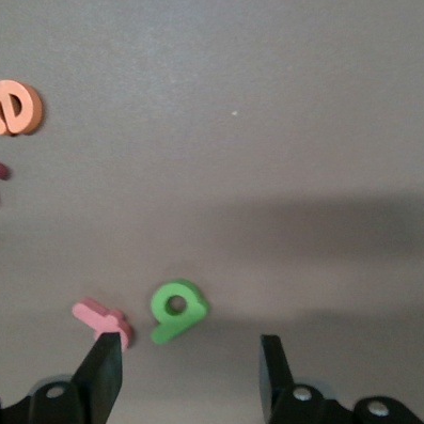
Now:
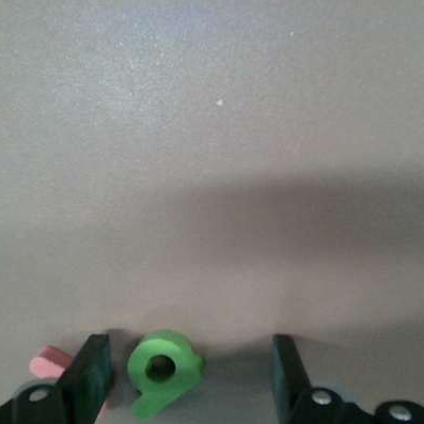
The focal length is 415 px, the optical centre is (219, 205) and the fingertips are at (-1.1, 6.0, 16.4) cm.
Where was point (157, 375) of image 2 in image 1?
[173, 310]
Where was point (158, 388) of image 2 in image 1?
[173, 319]
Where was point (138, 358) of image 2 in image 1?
[159, 297]
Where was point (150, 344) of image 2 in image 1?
[168, 287]
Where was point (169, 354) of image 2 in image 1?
[183, 295]
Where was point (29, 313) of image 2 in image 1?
[76, 261]
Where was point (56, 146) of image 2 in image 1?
[109, 135]
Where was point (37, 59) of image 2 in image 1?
[101, 69]
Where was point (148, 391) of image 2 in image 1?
[165, 321]
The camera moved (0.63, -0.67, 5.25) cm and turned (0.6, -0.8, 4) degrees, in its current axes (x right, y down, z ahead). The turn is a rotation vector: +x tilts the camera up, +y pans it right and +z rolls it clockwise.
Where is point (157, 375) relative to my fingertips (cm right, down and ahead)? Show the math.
Same point in image 1: (173, 310)
Lens distortion: small
With the camera's turn undone = (173, 310) rotated by (-0.6, 0.8, -4) degrees = (186, 317)
Shift in y = 317 - 375 = -58 px
Pixels from centre = 317 - 205 = 112 px
Depth = (focal length * move down - pixels from centre * move ahead) / shift = (415 * (-0.67) - 112 * 5.25) / (-58) = (-278.05 - 588) / (-58) = -866.05 / (-58) = 14.9 cm
Right of the camera = (x - centre x) * depth / focal length = (157 - 219) * 14.9 / 415 = -2.2 cm
Down from the camera = (y - centre y) * depth / focal length = (375 - 205) * 14.9 / 415 = 6.1 cm
Offset = (right, down, depth) - fingertips = (-2.2, 6.1, 14.9) - (-1.1, 6.0, 16.4) = (-1.1, 0.1, -1.5) cm
Would the fingertips close on that exact spot? yes
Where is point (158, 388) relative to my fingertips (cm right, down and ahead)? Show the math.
Same point in image 1: (173, 319)
Lens distortion: small
With the camera's turn undone = (173, 319) rotated by (-0.6, 0.8, -4) degrees = (187, 326)
Shift in y = 326 - 388 = -62 px
Pixels from centre = 326 - 205 = 121 px
Depth = (focal length * move down - pixels from centre * move ahead) / shift = (415 * (-0.67) - 121 * 5.25) / (-62) = (-278.05 - 635.25) / (-62) = -913.3 / (-62) = 14.7 cm
Right of the camera = (x - centre x) * depth / focal length = (158 - 219) * 14.7 / 415 = -2.2 cm
Down from the camera = (y - centre y) * depth / focal length = (388 - 205) * 14.7 / 415 = 6.5 cm
Offset = (right, down, depth) - fingertips = (-2.2, 6.5, 14.7) - (-1.1, 6.0, 16.4) = (-1.1, 0.5, -1.7) cm
Would the fingertips close on that exact spot? yes
